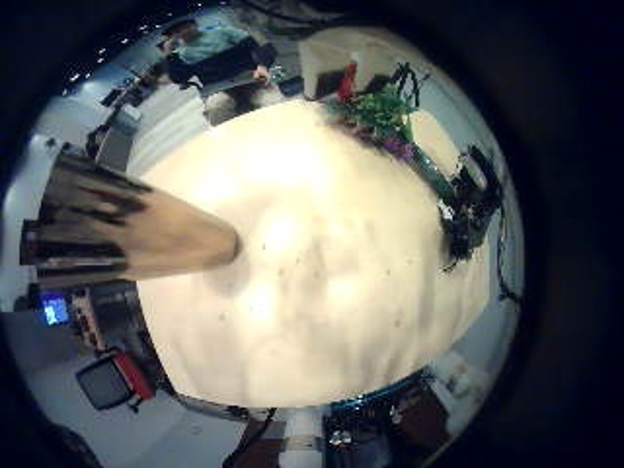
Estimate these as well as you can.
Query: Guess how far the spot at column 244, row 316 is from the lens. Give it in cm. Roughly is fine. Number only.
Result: 28
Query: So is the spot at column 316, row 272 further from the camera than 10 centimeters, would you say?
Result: yes
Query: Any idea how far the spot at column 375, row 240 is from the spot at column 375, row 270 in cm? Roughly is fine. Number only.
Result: 5
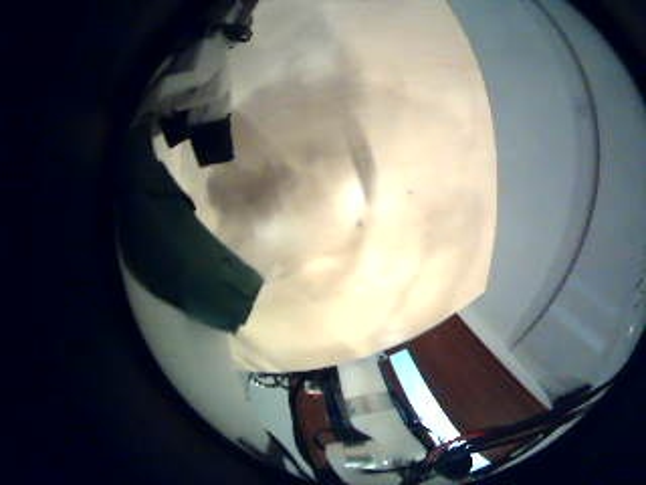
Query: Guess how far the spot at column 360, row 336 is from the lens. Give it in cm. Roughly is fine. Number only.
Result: 20
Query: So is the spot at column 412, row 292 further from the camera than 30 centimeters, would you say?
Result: no
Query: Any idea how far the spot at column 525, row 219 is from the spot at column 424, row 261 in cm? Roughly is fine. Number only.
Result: 59
